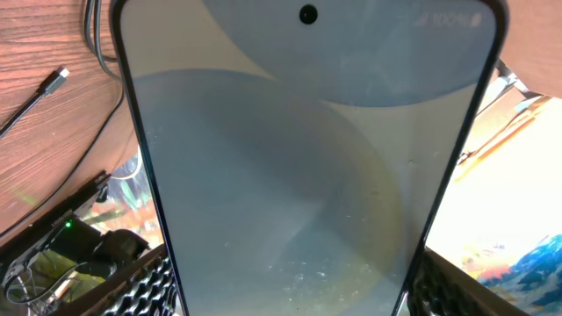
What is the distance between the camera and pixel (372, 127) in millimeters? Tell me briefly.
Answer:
Roughly 63 mm from the viewpoint.
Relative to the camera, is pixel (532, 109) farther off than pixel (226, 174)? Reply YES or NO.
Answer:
YES
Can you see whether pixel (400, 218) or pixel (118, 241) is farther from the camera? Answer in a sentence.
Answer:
I'd go with pixel (118, 241).
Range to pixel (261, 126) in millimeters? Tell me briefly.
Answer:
Depth: 64 mm.
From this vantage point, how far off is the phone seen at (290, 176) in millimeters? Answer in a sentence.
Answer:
The camera is 69 mm from the phone seen at (290, 176).
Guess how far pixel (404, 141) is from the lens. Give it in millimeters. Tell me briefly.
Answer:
Roughly 64 mm from the viewpoint.
